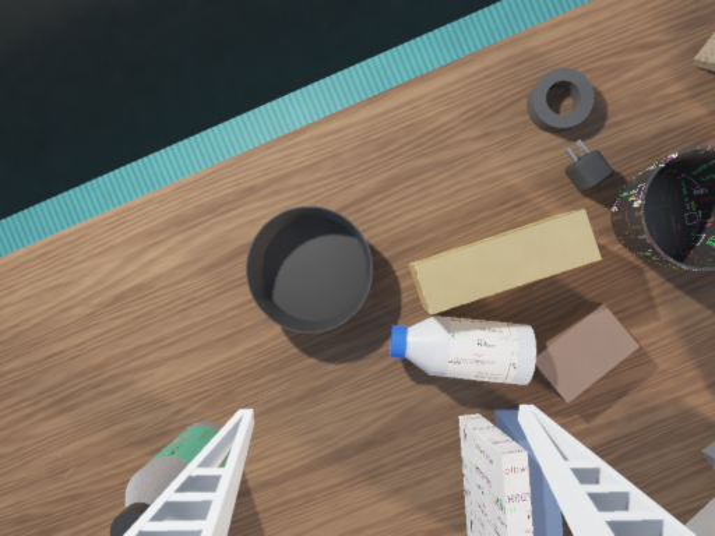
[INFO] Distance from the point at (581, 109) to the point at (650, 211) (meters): 0.118
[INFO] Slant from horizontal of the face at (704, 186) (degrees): 79
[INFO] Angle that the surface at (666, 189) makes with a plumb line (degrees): 90
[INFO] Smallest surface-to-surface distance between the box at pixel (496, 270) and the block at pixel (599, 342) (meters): 0.046
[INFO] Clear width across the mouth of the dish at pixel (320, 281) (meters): 0.114
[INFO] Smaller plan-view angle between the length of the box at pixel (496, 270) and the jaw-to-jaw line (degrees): 18
